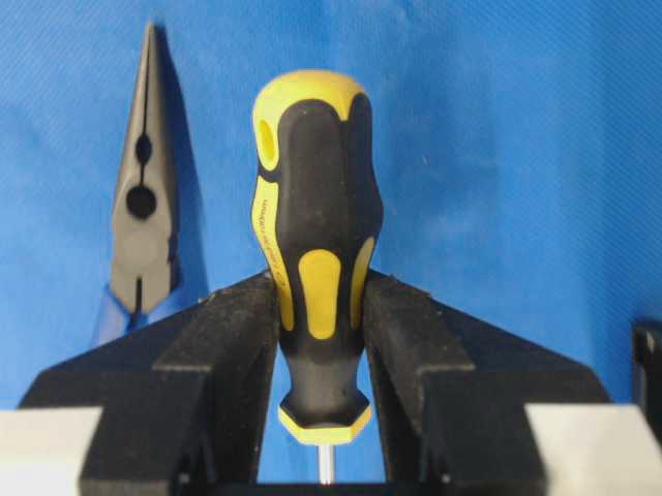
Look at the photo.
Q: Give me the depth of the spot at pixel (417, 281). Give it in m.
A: 0.201
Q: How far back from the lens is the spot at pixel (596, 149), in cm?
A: 18.8
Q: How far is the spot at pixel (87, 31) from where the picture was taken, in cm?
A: 18.8
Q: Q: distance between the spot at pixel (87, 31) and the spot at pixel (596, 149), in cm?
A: 14.6
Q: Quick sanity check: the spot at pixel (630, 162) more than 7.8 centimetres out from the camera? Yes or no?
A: yes
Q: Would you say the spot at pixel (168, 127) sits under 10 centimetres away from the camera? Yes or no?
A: no
